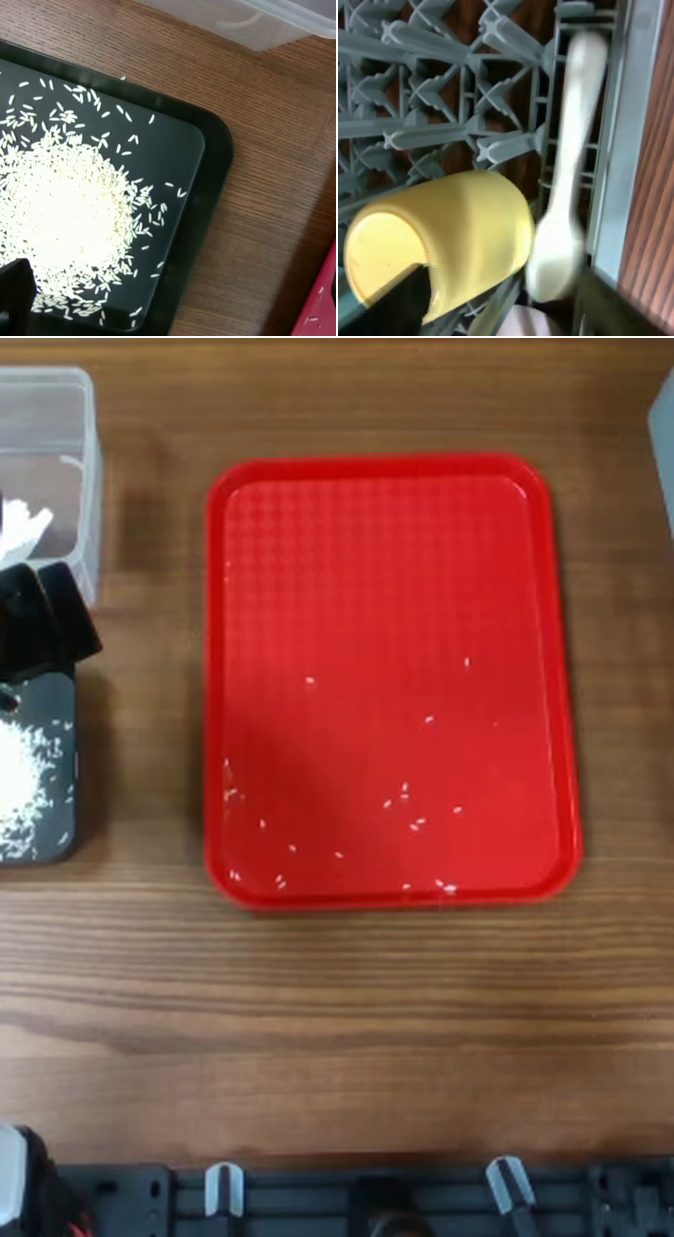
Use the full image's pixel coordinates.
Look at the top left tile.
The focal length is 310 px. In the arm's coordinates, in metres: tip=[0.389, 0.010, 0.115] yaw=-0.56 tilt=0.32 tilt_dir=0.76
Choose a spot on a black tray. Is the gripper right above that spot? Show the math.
Black tray: at (195, 136)
Where the gripper would land: (170, 187)
Gap right in the image ≈ 0.017 m
Gap up in the image ≈ 0.035 m
Image right, in the arm's axes = (cos(yaw), sin(yaw)) = (cos(-0.56), sin(-0.56)) = (0.847, -0.531)
Image up, in the arm's axes = (-sin(yaw), cos(yaw)) = (0.531, 0.847)
Move = gap right * image right + gap up * image up = 0.017 * (0.847, -0.531) + 0.035 * (0.531, 0.847) = (0.033, 0.021) m
New position = tip + move = (0.389, 0.010) + (0.033, 0.021) = (0.422, 0.031) m
Length of the move = sqrt(0.033^2 + 0.021^2) = 0.039 m
Lined up (within 0.02 m)? 0.039 >= 0.02, so no
